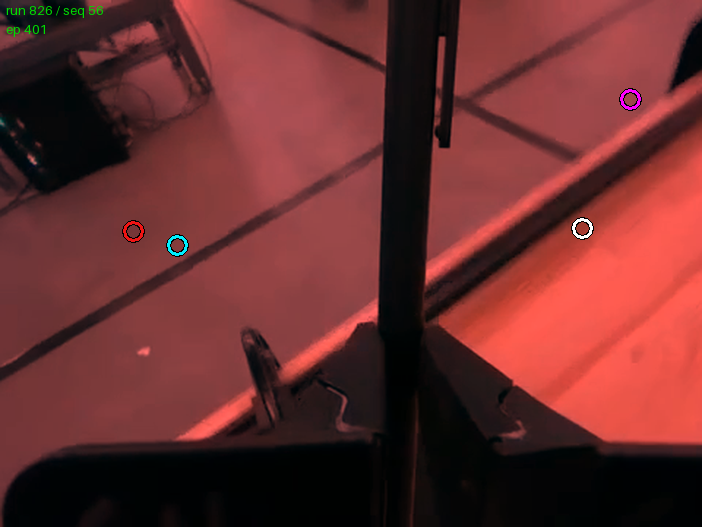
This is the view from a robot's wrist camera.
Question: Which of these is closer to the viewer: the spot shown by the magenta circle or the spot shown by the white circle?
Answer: Measured from the camera, the closer of the spot shown by the magenta circle and the spot shown by the white circle is the spot shown by the white circle.

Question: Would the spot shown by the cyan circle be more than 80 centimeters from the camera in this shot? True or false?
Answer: true

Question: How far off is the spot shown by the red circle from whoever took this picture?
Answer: The camera depth at the spot shown by the red circle is 207 centimeters.

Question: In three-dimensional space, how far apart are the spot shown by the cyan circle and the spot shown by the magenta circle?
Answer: Measured in 3D, the distance from the spot shown by the cyan circle to the spot shown by the magenta circle is 200 centimeters.

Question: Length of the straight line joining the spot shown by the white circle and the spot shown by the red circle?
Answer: The distance of the spot shown by the white circle from the spot shown by the red circle is about 202 centimeters.

